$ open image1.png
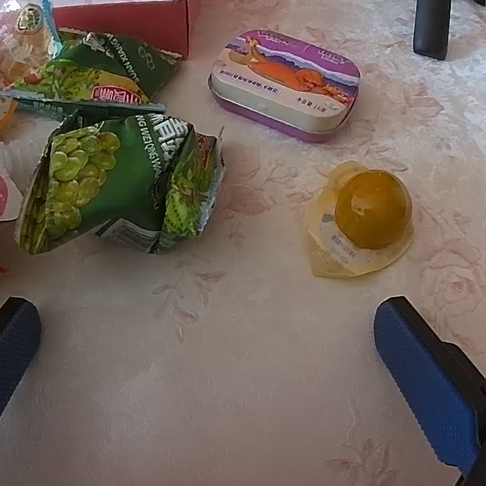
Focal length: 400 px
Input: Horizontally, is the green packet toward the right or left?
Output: Left.
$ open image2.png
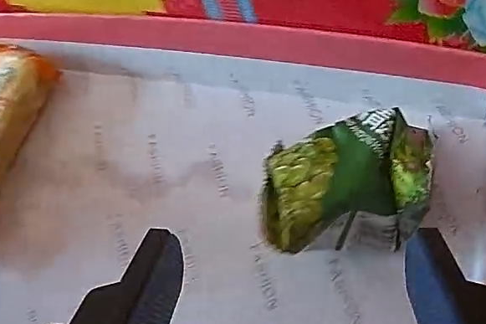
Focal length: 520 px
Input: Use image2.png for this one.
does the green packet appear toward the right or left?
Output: Right.
